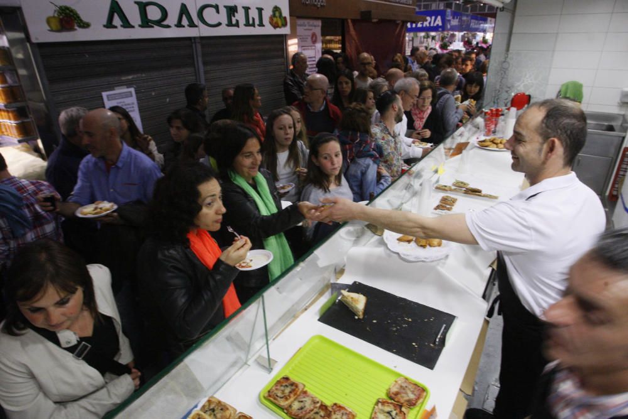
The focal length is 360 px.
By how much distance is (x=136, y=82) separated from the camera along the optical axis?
207 inches

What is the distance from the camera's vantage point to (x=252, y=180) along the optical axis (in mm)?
2816

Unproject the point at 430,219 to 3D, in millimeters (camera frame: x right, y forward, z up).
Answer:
(642, 1978, -55)

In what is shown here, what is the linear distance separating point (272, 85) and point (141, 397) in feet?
24.1

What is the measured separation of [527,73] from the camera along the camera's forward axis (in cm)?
707

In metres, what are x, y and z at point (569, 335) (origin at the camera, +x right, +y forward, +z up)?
(0.72, 1.01, -0.35)

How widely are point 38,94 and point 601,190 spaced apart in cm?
866

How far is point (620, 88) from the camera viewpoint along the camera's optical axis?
20.7 ft

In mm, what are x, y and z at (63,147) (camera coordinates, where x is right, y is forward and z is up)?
(-2500, 3586, 621)

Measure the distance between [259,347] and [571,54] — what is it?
7.78m

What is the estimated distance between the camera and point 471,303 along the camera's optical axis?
6.57ft

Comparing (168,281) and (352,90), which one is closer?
(168,281)

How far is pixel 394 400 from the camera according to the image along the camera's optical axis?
148cm

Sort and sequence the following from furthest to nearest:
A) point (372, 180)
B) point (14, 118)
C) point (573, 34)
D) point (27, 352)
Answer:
point (573, 34) → point (14, 118) → point (372, 180) → point (27, 352)

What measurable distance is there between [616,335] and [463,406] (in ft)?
2.71

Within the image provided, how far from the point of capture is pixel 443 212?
3.05m

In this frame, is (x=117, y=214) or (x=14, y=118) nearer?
(x=117, y=214)

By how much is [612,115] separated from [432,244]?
642cm

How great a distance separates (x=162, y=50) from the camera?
18.0 feet

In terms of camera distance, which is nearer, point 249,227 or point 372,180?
point 249,227

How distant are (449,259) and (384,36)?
1122cm

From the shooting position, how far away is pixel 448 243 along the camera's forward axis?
96.0 inches

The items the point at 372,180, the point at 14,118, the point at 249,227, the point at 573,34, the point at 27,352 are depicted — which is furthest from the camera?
the point at 573,34
